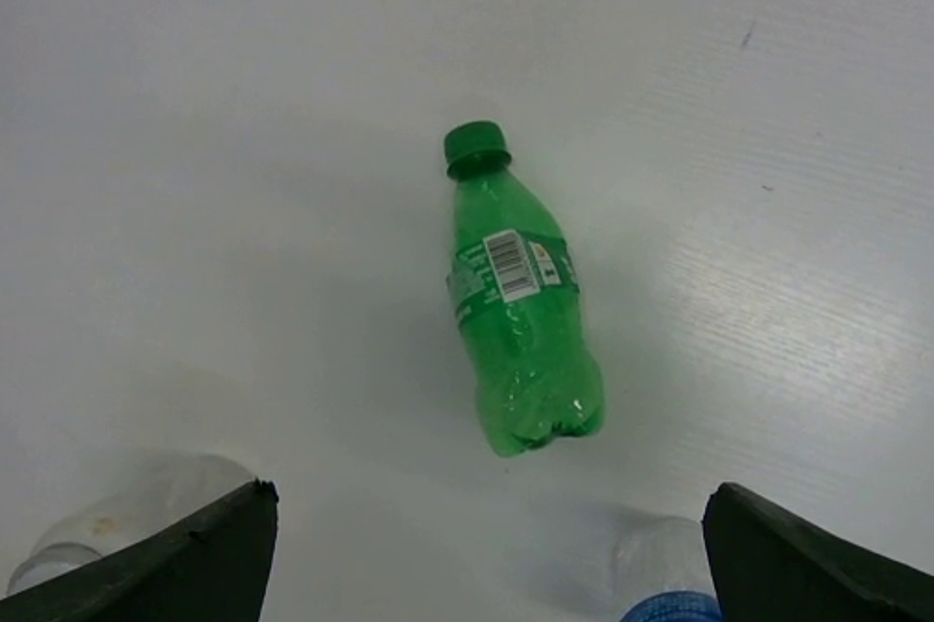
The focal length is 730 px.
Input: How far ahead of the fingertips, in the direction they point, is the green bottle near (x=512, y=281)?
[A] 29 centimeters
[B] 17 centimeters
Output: B
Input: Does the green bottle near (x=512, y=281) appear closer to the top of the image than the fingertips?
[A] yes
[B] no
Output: A
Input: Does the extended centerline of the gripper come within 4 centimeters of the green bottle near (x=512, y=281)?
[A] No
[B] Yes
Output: A
